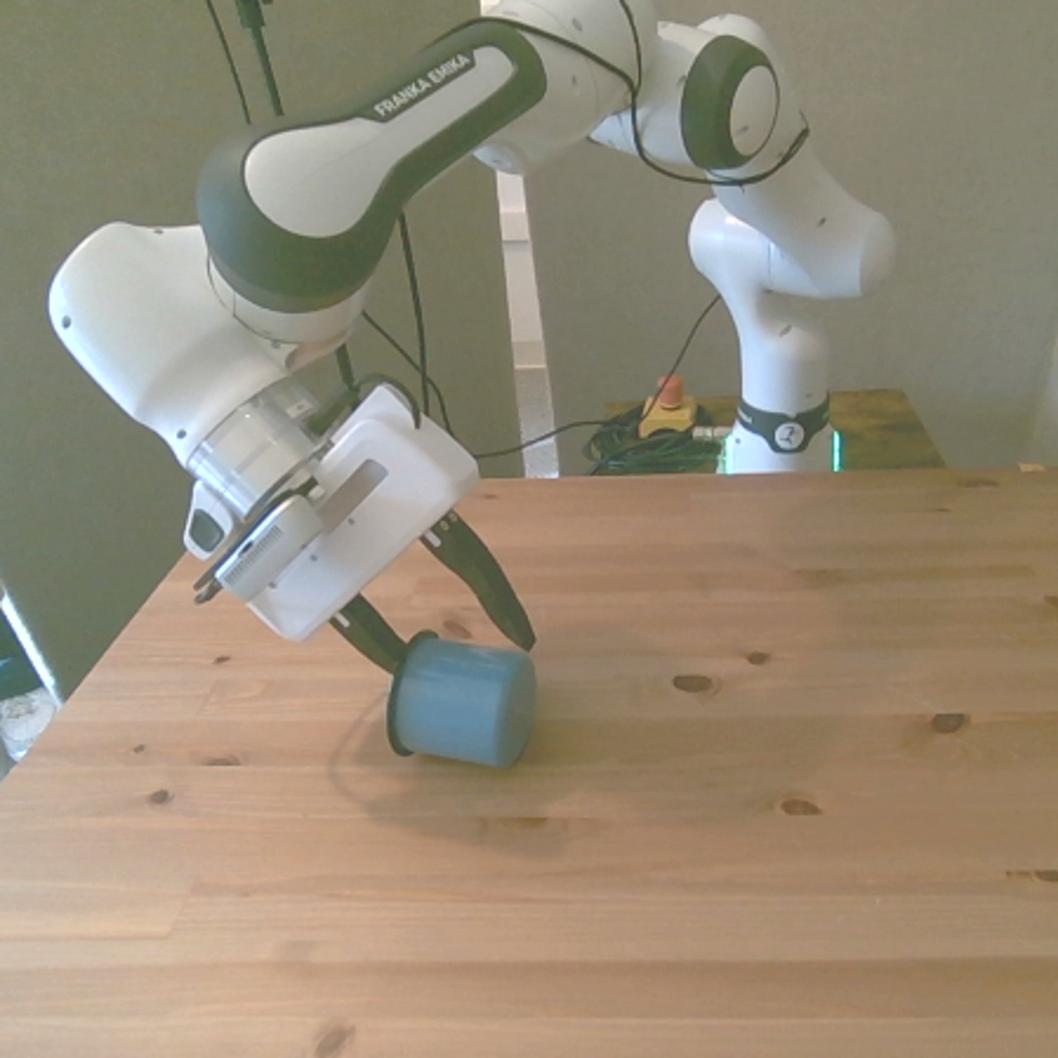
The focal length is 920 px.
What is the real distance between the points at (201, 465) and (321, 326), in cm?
10.8
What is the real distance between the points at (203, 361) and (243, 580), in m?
0.151
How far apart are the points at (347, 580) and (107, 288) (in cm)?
21.2
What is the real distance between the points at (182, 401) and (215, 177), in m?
0.126
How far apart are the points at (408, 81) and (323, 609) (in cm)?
32.9
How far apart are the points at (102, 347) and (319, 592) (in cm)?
18.8
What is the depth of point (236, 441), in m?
0.528
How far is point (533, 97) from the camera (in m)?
0.613
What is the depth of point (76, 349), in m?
0.521
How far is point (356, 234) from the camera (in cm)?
49.3
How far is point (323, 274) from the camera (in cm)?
49.3
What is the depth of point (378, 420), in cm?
52.0
